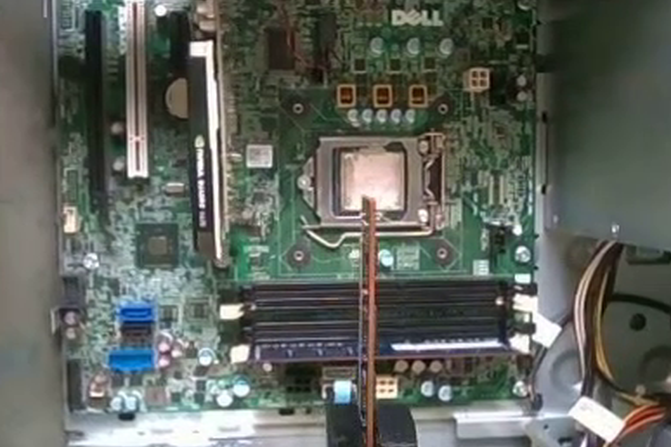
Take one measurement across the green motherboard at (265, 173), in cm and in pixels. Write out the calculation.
Physical size: about 24.4 cm
Edge pixels: (59, 173), (533, 173)
Size in the image = 533 - 59 = 474 px
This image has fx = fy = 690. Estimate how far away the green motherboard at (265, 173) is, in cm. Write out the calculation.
Distance from the camera = focal length * physical size / size in the image = 690 * 24.4 / 474 = 35.5 cm
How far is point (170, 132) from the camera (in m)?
0.34
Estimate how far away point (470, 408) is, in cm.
37.7
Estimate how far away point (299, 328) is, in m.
0.35
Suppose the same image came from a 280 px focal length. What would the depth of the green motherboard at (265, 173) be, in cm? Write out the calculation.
Distance from the camera = focal length * physical size / size in the image = 280 * 24.4 / 474 = 14.4 cm
